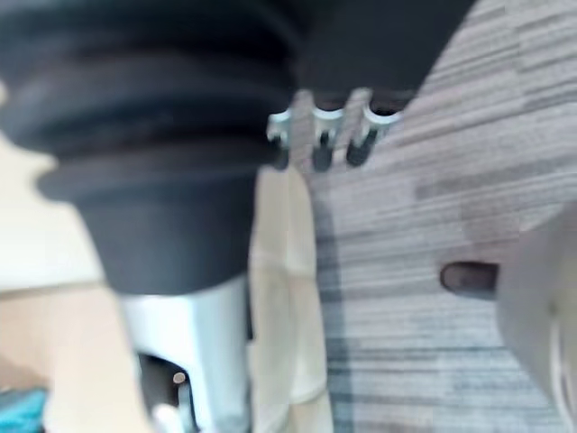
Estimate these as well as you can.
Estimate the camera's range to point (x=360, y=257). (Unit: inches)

23.2

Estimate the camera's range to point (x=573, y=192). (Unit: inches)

17.6

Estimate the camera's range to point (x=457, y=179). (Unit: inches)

20.9

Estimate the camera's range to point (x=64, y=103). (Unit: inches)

1.6

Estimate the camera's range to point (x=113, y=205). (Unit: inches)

1.9

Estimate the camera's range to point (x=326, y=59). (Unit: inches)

2.6

